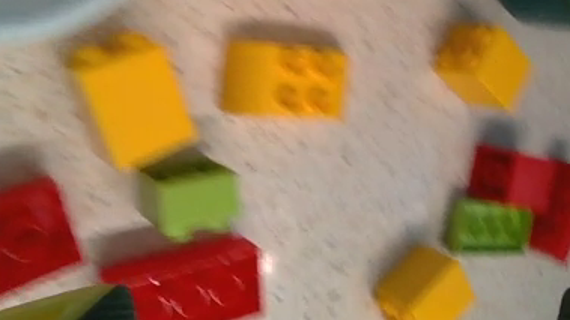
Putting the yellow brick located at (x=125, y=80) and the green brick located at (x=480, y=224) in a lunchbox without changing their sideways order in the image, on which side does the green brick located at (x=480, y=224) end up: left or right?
Right
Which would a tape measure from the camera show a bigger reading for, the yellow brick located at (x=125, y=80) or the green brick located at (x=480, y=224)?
The green brick
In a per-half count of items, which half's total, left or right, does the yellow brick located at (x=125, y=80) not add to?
Right
